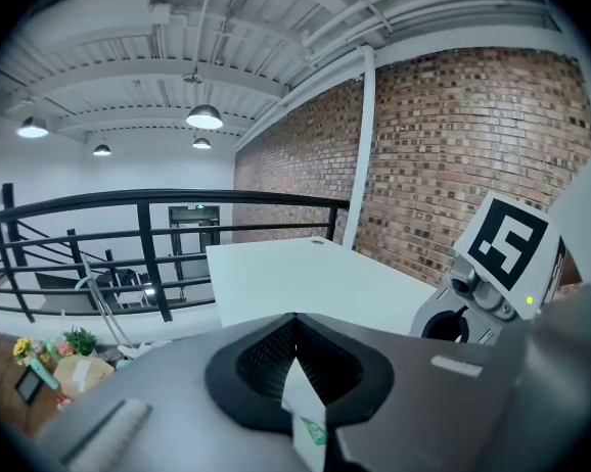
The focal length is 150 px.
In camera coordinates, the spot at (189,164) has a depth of 4.33 m.
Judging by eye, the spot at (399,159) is 1.04 m from the camera.
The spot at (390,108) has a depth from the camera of 1.00 m.
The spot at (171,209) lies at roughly 4.64 m from the camera.
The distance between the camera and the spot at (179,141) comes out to 3.87 m.
